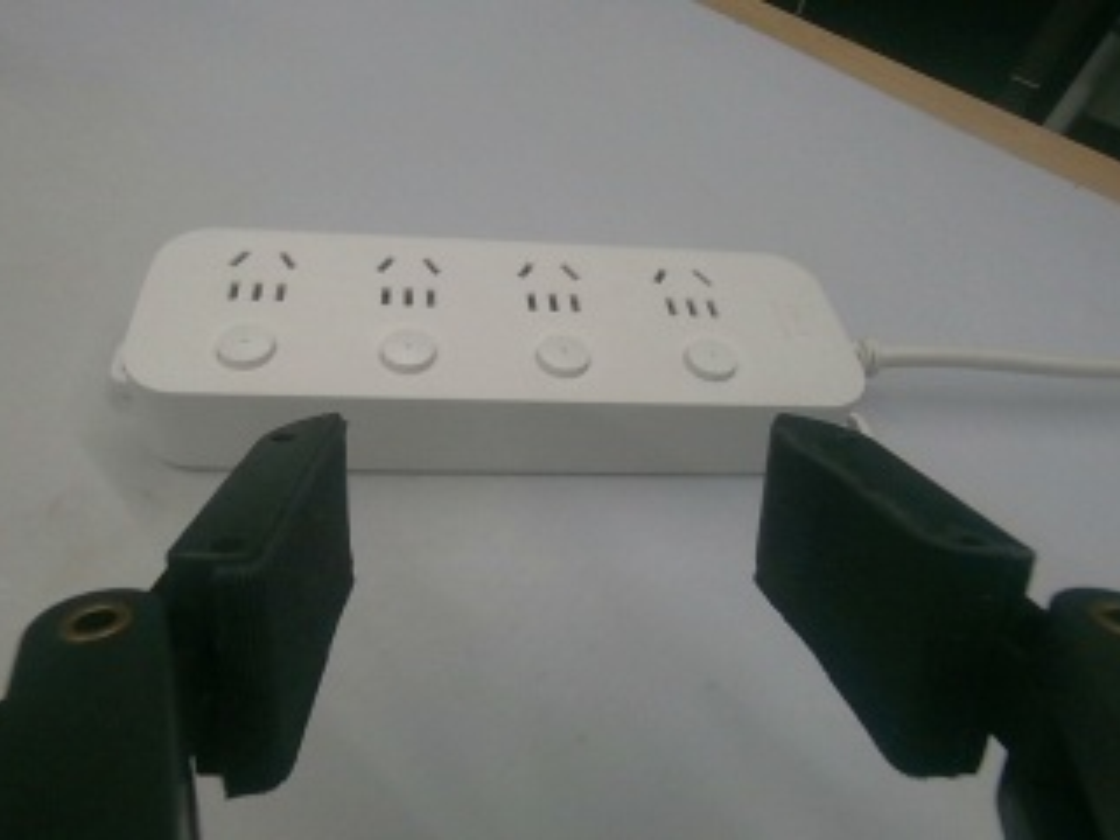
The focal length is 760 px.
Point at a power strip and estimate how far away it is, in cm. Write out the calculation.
Position in the image: (505, 358)
Edge pixels: (124, 347), (855, 360)
Apparent size = sqrt((855 - 124)**2 + (360 - 347)**2) = 731 px
True size ~ 19.9 cm
Distance = focal length * true size / apparent size = 760 * 19.9 / 731 = 20.7 cm
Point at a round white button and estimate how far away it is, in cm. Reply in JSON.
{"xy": [561, 355], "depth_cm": 20.4}
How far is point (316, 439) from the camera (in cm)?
9.5
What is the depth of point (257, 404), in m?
0.188
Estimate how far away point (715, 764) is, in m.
0.171
